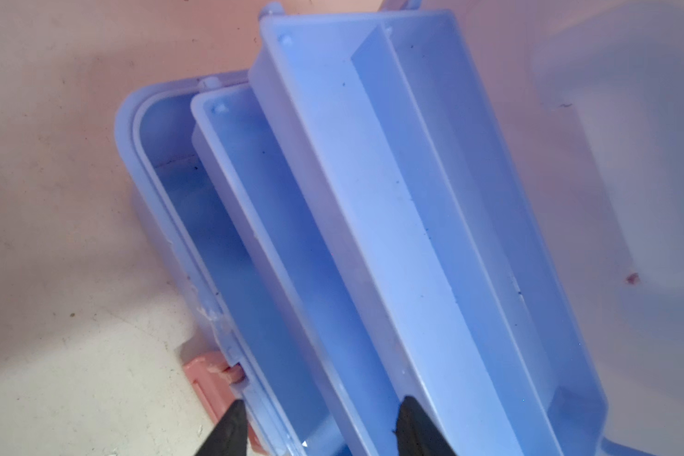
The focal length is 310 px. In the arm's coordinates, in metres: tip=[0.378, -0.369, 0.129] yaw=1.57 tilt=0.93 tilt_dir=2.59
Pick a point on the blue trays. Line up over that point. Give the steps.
Blue trays: at (403, 238)
Where the gripper would land: (289, 411)
Gap right in the image ≈ 0.027 m
Gap up in the image ≈ 0.055 m
Image right, in the arm's axes = (cos(yaw), sin(yaw)) = (cos(1.57), sin(1.57)) = (0.001, 1.000)
Image up, in the arm's axes = (-sin(yaw), cos(yaw)) = (-1.000, 0.001)
Move = gap right * image right + gap up * image up = 0.027 * (0.001, 1.000) + 0.055 * (-1.000, 0.001) = (-0.055, 0.027) m
Target = tip + move = (0.378, -0.369) + (-0.055, 0.027) = (0.323, -0.342) m
Length of the move = sqrt((-0.055)^2 + 0.027^2) = 0.061 m
Lined up before the move (within 0.02 m)? 0.061 >= 0.02, so no
